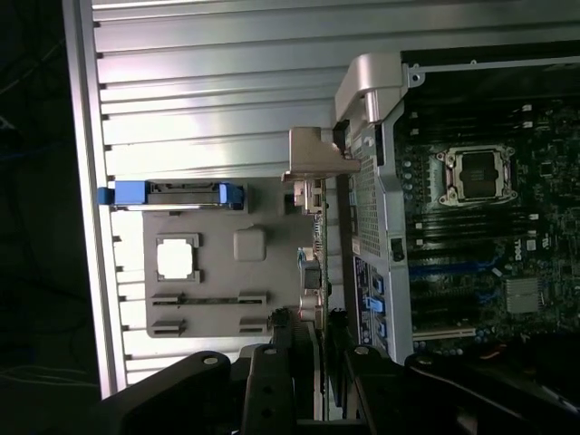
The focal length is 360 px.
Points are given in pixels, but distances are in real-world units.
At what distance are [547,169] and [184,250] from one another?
477mm

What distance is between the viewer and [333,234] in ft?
1.547

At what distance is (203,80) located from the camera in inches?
18.32

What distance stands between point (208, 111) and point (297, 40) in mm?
149

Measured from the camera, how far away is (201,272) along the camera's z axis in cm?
46.5

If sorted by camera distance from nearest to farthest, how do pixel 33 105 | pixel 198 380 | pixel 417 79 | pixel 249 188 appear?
pixel 198 380 → pixel 417 79 → pixel 249 188 → pixel 33 105

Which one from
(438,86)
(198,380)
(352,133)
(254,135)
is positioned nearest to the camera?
(198,380)

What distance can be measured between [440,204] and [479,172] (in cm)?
6.4

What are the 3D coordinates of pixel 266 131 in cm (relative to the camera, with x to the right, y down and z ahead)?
(-2.9, -11.8, 46.8)

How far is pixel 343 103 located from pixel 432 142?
150 mm

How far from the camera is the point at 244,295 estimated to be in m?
0.446

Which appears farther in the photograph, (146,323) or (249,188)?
(146,323)

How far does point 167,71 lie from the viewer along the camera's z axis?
0.465 m

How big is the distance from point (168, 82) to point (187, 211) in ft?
0.562

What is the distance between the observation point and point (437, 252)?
1.488 ft

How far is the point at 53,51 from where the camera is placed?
4.225 ft

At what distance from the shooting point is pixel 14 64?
1.288 meters

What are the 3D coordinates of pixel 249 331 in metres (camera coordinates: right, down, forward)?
(-0.050, 0.138, 0.449)

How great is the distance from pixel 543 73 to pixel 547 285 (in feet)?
0.900

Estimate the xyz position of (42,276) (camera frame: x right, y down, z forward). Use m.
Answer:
(-0.908, 0.203, 1.298)

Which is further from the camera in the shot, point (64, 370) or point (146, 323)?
point (64, 370)

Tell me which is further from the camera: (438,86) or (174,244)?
(174,244)

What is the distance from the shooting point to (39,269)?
4.255 feet
